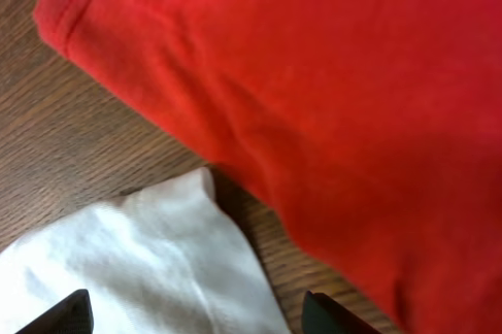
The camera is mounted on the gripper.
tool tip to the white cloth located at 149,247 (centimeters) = 3.7
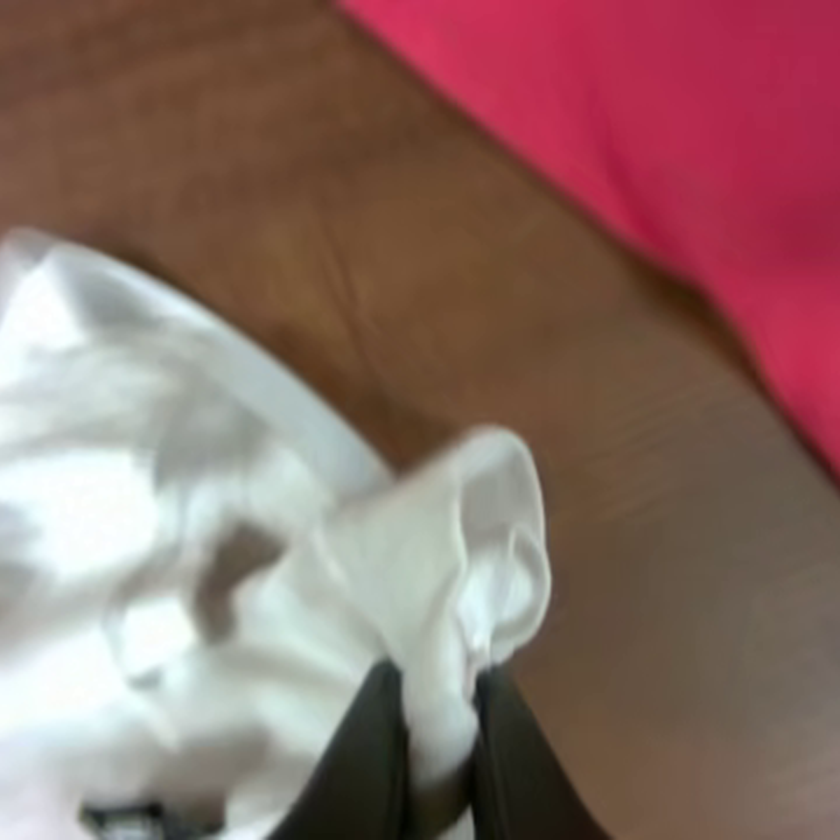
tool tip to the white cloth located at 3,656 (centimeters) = 12.0
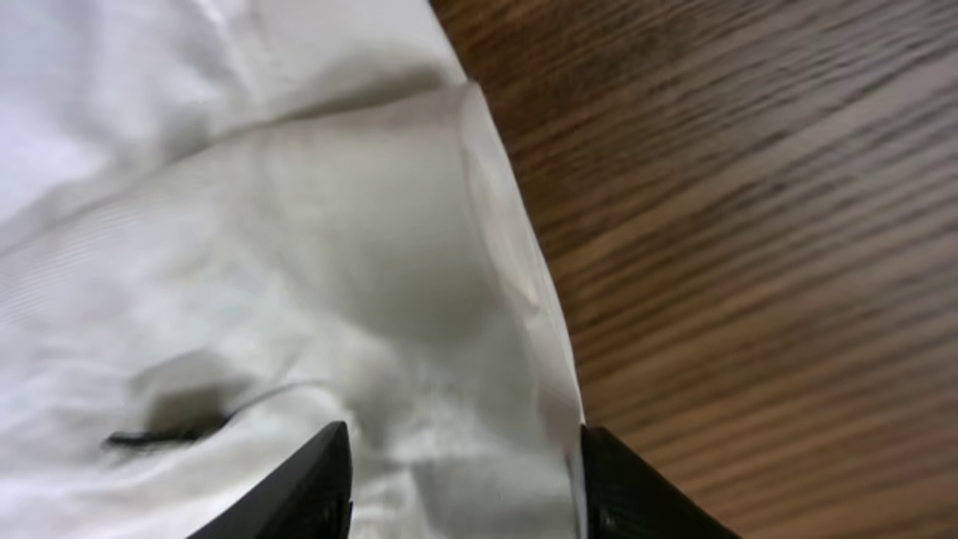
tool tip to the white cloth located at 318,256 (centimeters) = 4.7
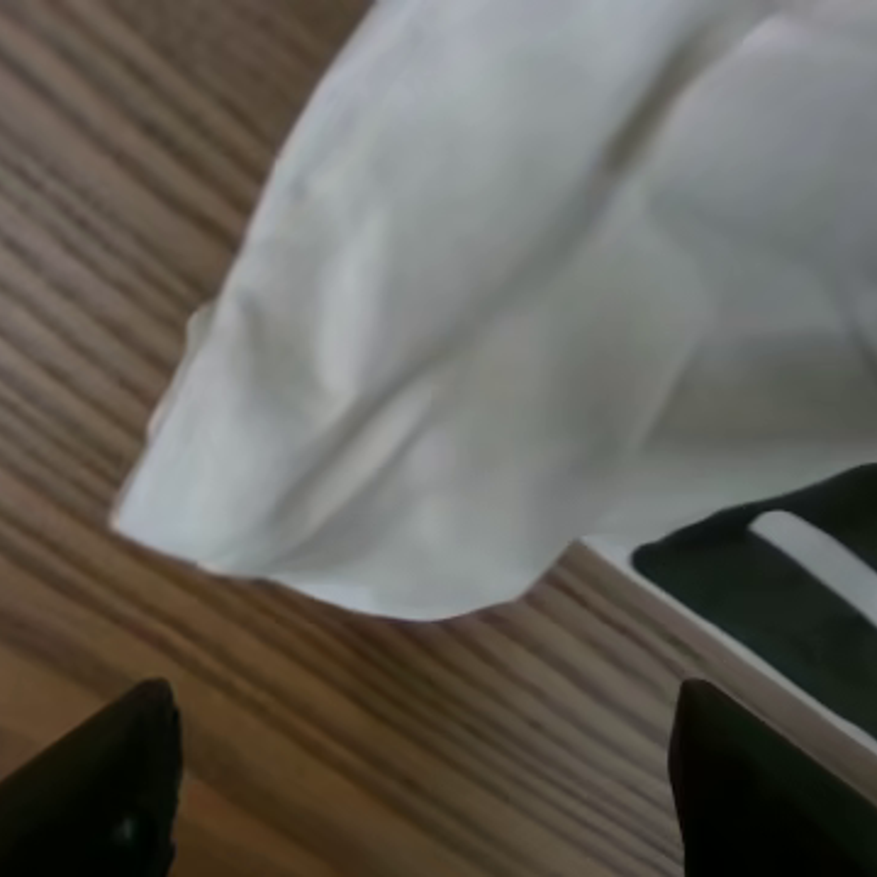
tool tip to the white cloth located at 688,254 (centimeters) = 8.0
